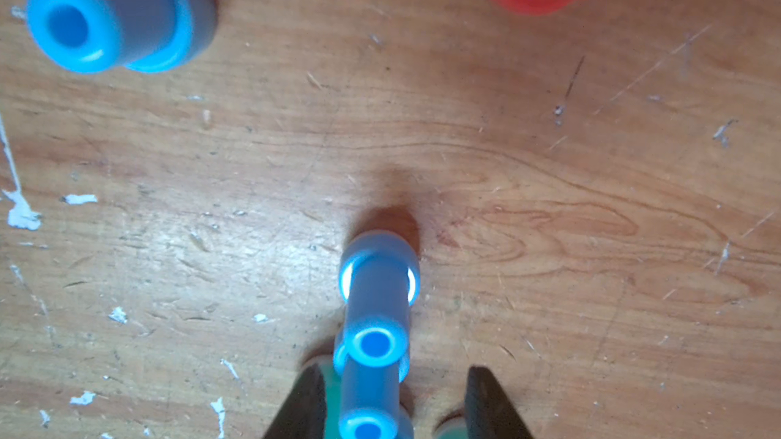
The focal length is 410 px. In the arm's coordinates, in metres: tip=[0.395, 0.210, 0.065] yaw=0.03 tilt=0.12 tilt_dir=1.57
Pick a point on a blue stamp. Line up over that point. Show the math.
Blue stamp: at (376, 411)
Where the gripper would land: (400, 344)
Gap right in the picture ≈ -0.007 m
Gap up in the picture ≈ -0.023 m
Picture right, in the arm's axes = (cos(yaw), sin(yaw)) = (cos(0.03), sin(0.03)) = (1.000, 0.030)
Picture up, in the arm's axes = (-sin(yaw), cos(yaw)) = (-0.030, 1.000)
Move = gap right × picture right + gap up × picture up = -0.007 × (1.000, 0.030) + (-0.023) × (-0.030, 1.000) = (-0.006, -0.023) m
Goal = tip + move = (0.395, 0.210) + (-0.006, -0.023) = (0.389, 0.187) m
Distance to move = √((-0.006)² + (-0.023)²) = 0.024 m
Lined up before moving (within 0.02 m)? 0.024 ≥ 0.02, so no
